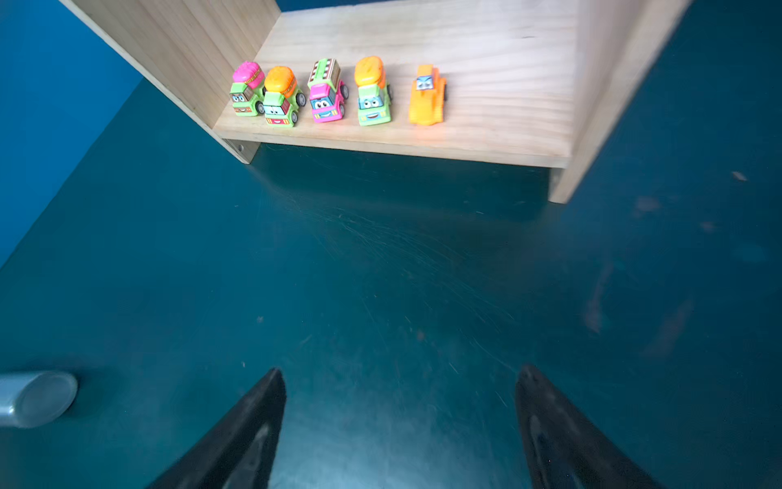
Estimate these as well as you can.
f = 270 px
The fingertips will meet the orange toy vehicle after a gripper-frame move of 34 mm to the right, 75 mm up and 189 mm forward.
